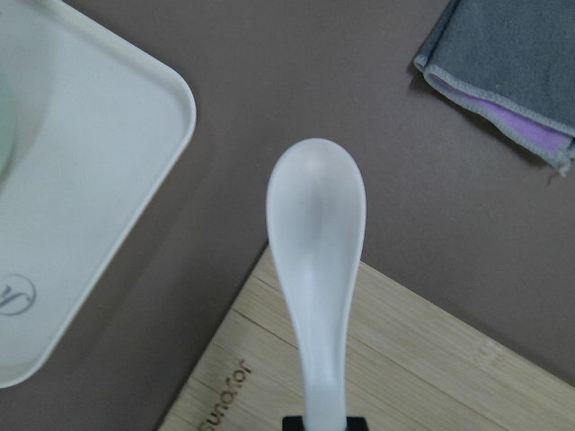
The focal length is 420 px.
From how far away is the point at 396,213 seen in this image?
0.868 feet

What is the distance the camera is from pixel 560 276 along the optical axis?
10.35 inches

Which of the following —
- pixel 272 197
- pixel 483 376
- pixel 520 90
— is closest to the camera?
pixel 272 197

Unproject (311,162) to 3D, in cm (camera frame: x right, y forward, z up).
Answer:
(0.9, 16.2, 2.0)

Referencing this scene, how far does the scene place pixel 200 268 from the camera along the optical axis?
0.26 metres

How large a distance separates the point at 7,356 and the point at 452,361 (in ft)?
0.86

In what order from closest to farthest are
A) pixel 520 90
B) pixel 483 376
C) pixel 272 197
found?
pixel 272 197 → pixel 483 376 → pixel 520 90

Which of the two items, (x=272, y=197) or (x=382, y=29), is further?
(x=382, y=29)

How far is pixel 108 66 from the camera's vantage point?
26.3cm

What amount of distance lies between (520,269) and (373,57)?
166 millimetres

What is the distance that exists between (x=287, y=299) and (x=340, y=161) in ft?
0.19

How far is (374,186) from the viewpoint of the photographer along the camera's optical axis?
10.48 inches

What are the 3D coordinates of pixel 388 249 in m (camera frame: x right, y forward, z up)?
(0.063, 0.262, -0.022)

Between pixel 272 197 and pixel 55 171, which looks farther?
pixel 55 171

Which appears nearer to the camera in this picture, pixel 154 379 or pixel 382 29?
pixel 154 379

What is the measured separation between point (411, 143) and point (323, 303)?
0.513 ft

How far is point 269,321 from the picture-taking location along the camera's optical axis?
24.9 cm

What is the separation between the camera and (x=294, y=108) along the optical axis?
26.9 centimetres

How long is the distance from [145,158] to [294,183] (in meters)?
0.14

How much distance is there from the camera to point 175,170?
0.858 ft

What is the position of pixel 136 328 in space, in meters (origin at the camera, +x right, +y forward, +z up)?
(-0.092, 0.250, -0.069)

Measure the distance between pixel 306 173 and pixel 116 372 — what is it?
177mm

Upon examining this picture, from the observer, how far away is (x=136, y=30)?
269 millimetres
